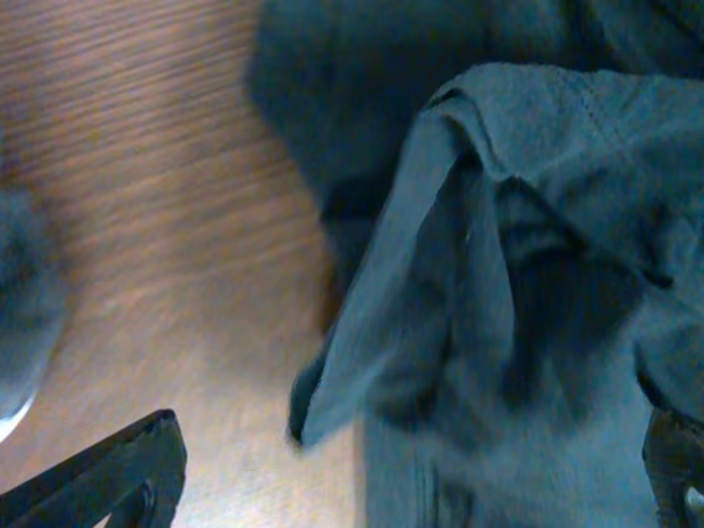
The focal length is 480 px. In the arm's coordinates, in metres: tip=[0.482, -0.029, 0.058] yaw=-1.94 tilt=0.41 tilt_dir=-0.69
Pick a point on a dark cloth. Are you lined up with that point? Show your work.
Dark cloth: at (682, 204)
Going straight down, the gripper lands at: (393, 365)
Error right in the image ~ 0.083 m
Error up in the image ~ 0.049 m
Image right, in the arm's axes = (cos(yaw), sin(yaw)) = (cos(-1.94), sin(-1.94)) = (-0.361, -0.933)
Image up, in the arm's axes = (-sin(yaw), cos(yaw)) = (0.933, -0.361)
Move = error right * image right + error up * image up = 0.083 * (-0.361, -0.933) + 0.049 * (0.933, -0.361) = (0.016, -0.095) m
Goal = tip + move = (0.482, -0.029) + (0.016, -0.095) = (0.498, -0.124) m
Distance to move = sqrt(0.016**2 + (-0.095)**2) = 0.096 m
Lined up (within 0.02 m)? 0.096 >= 0.02, so no
